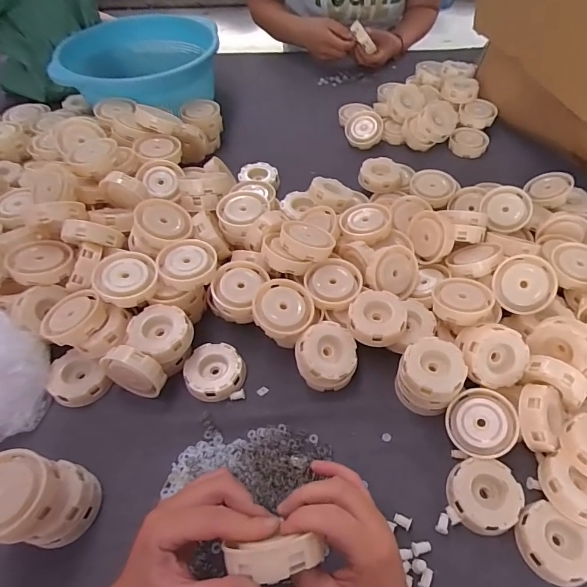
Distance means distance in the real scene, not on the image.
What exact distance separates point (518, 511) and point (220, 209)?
471 mm

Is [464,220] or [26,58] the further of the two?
[26,58]

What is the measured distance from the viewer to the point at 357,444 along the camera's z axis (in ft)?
1.338

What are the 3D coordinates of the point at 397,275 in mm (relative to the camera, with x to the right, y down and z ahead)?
(127, -21, 485)

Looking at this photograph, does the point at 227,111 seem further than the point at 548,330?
Yes

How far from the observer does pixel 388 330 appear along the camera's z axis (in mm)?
431

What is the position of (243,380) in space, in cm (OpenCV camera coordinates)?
(-5.6, 10.1, 46.0)

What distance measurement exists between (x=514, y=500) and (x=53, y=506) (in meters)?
0.411

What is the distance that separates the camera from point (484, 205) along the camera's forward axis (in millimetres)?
563

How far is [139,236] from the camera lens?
0.502 meters

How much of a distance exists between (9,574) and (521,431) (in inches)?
19.30

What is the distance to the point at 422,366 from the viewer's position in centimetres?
40.8

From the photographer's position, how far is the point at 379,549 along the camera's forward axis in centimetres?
24.4

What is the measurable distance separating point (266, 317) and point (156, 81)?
0.506 metres

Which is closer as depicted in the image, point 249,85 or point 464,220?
point 464,220

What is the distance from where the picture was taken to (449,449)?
39.9cm

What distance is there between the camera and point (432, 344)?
418 mm

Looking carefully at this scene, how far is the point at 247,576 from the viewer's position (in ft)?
0.768

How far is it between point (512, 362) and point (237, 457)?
0.301 metres

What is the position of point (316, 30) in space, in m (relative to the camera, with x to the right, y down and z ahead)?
(0.050, -0.530, 0.851)

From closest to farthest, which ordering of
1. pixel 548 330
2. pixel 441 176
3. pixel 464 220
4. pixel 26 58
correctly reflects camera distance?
pixel 548 330 → pixel 464 220 → pixel 441 176 → pixel 26 58

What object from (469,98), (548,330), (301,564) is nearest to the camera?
(301,564)

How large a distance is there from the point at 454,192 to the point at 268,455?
18.24 inches
